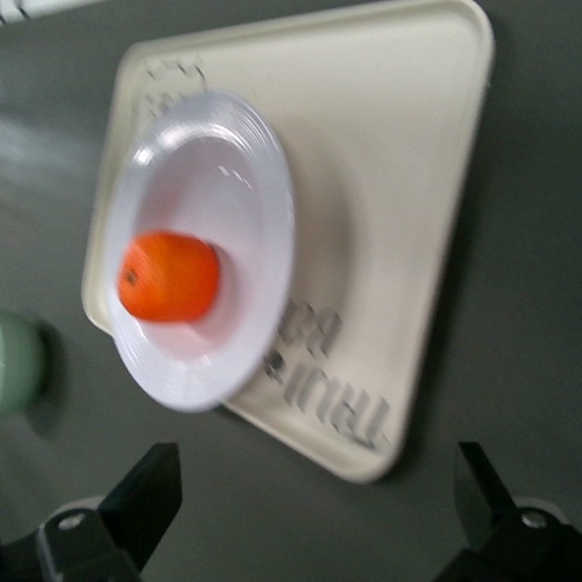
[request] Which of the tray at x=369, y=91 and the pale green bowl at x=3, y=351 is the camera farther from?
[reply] The pale green bowl is further away.
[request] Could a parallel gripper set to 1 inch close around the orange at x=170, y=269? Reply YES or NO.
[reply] NO.
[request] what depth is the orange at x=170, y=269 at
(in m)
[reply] Its depth is about 0.318 meters.
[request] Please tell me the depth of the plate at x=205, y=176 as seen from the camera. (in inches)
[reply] The camera is 14.4 inches from the plate at x=205, y=176.
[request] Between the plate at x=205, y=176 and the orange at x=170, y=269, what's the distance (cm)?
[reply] Close to 9.0 centimeters.
